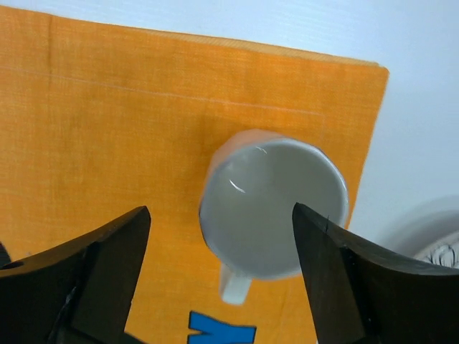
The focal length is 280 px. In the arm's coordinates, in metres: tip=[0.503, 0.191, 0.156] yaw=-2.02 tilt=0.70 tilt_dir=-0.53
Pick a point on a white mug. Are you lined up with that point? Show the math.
White mug: pixel (259, 236)
Spot straight below the gripper: (220, 204)
Error right in the image ≈ 0.024 m
Error up in the image ≈ -0.024 m
Image right, in the arm's axes = (cos(yaw), sin(yaw)) = (cos(-2.02), sin(-2.02)) = (-0.434, -0.901)
Image up, in the arm's axes = (-sin(yaw), cos(yaw)) = (0.901, -0.434)
Move = error right · image right + error up · image up = 0.024 · (-0.434, -0.901) + (-0.024) · (0.901, -0.434) = (-0.032, -0.011) m
Goal = tip + move = (0.503, 0.191) + (-0.032, -0.011) = (0.471, 0.180) m
Distance to move = √((-0.032)² + (-0.011)²) = 0.034 m
Lined up (within 0.02 m)? 0.034 ≥ 0.02, so no
